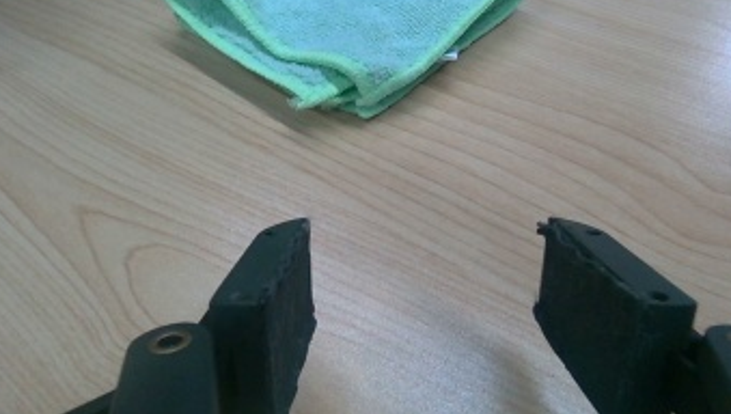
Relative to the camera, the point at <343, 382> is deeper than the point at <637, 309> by 5 centimeters.
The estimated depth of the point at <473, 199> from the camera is 15 centimeters.
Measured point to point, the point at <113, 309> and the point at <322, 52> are 11 centimeters apart.
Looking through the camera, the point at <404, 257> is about 14 centimeters away.
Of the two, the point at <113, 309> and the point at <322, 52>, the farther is the point at <322, 52>.
